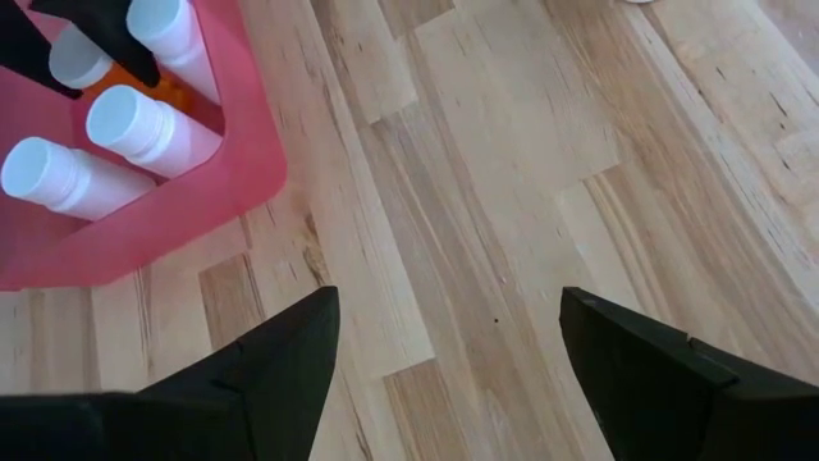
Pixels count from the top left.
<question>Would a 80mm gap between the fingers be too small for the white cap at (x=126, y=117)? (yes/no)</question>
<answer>No</answer>
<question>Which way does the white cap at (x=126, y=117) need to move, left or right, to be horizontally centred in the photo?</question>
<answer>Right</answer>
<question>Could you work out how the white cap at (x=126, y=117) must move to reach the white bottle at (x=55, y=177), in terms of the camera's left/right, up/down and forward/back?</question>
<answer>46mm to the left, 31mm down, 9mm forward</answer>
